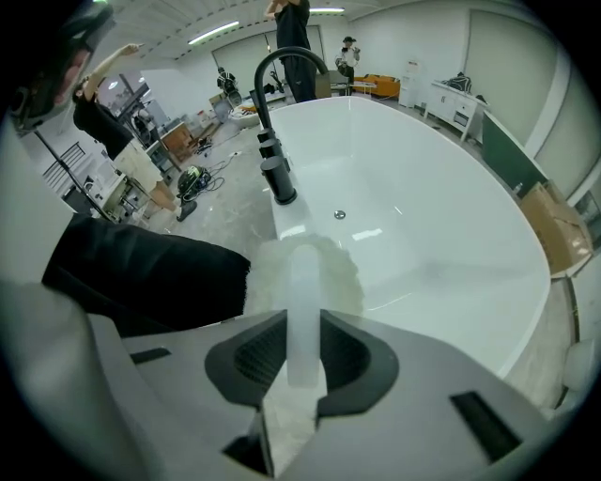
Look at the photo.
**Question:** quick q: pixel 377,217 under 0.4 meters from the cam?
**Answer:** no

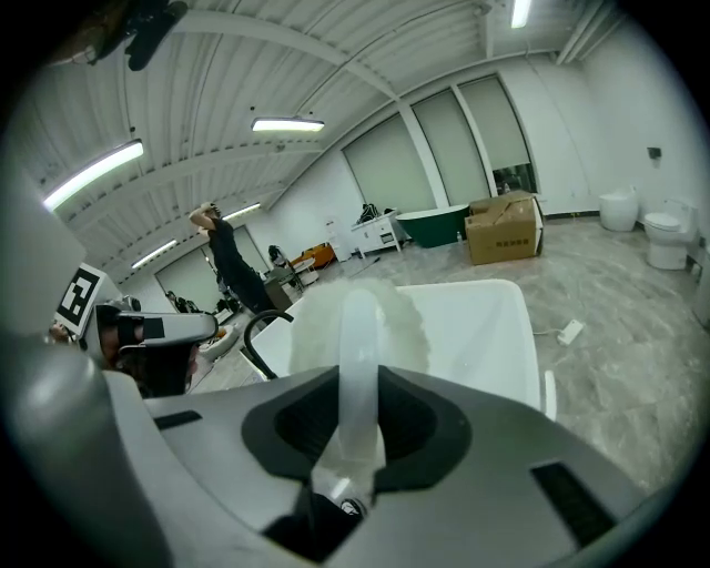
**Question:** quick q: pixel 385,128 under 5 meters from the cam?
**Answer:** yes

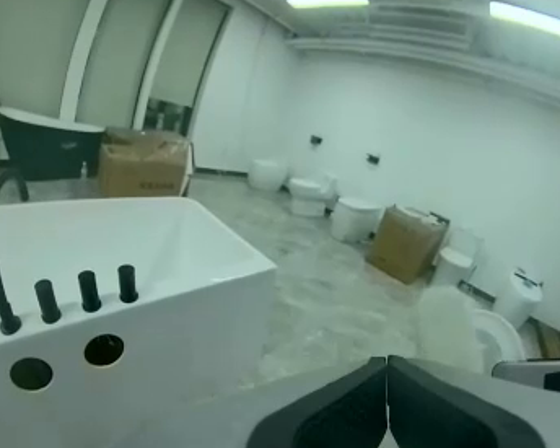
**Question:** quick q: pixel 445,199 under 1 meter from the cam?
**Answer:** no

